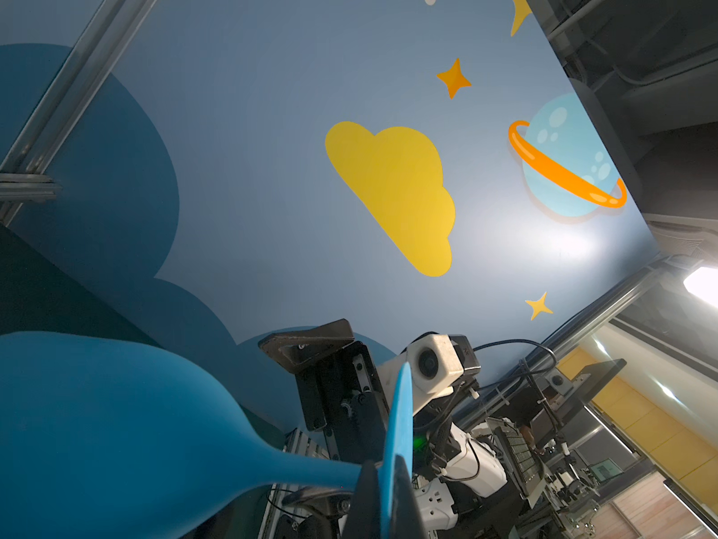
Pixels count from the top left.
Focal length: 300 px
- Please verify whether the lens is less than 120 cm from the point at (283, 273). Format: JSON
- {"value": true}
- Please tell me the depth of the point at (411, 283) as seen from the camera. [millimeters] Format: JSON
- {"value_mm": 677}
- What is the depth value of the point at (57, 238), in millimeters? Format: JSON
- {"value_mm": 653}
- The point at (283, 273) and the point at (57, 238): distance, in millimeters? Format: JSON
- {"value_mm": 436}
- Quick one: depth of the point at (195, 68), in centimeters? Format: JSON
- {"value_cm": 58.4}
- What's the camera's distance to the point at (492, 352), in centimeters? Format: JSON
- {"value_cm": 71.4}
